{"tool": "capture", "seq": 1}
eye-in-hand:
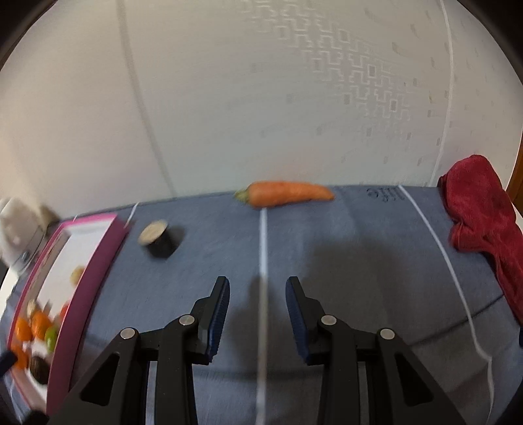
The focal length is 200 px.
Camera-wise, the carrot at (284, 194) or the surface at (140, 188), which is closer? The carrot at (284, 194).
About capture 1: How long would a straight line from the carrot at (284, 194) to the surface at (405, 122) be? 181 millimetres.
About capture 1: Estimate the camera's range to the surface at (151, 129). 194 millimetres.
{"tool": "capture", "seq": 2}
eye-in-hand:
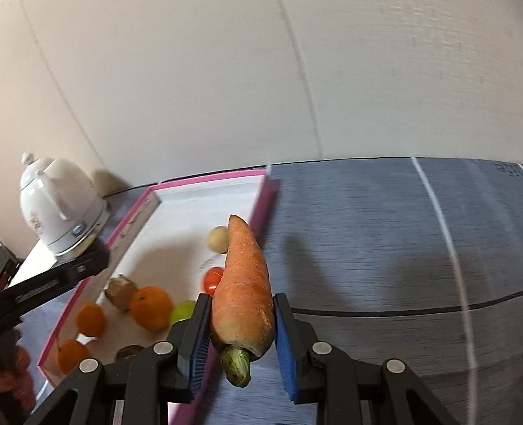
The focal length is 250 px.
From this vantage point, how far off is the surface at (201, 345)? 81 millimetres.
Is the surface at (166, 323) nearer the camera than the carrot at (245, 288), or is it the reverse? The carrot at (245, 288).
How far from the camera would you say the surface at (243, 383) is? 78 millimetres.
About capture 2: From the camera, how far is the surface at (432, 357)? 117 millimetres.
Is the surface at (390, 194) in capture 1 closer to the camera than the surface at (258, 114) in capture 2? Yes.
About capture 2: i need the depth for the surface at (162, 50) 252 millimetres.
